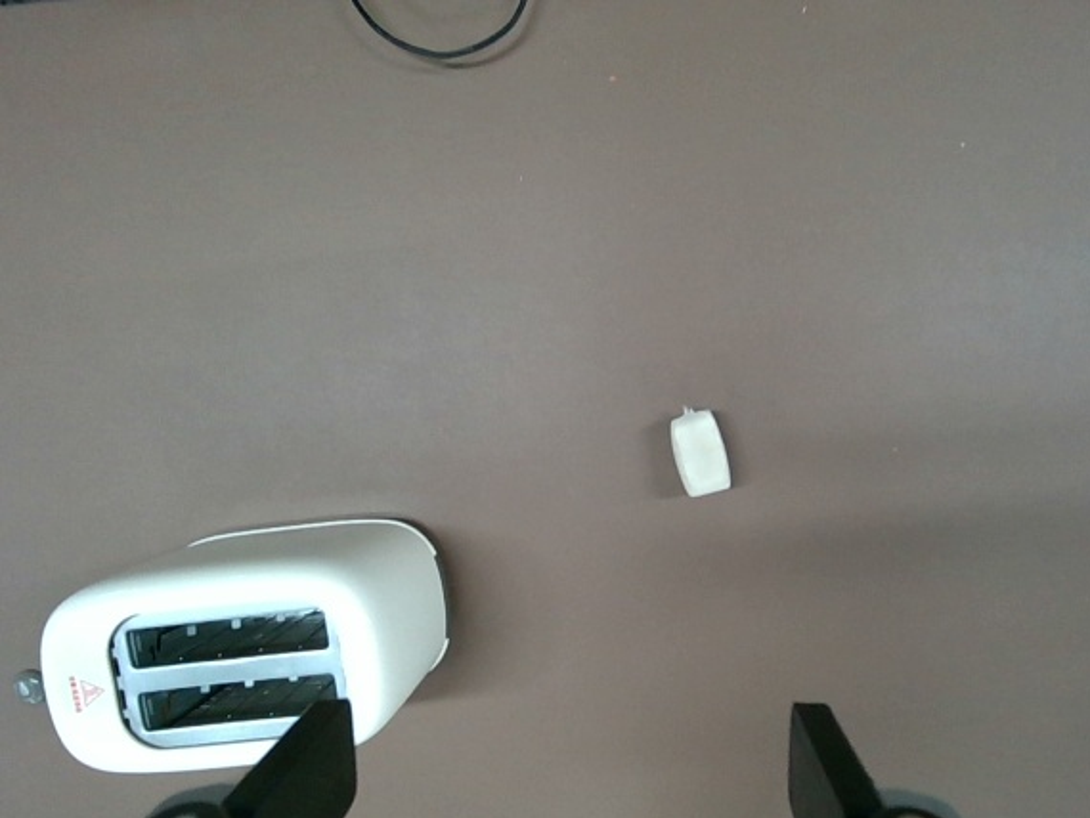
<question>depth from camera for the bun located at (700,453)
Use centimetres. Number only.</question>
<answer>56.8</answer>
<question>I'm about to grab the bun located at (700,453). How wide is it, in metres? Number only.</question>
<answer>0.040</answer>
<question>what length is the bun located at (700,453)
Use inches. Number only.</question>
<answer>2.7</answer>
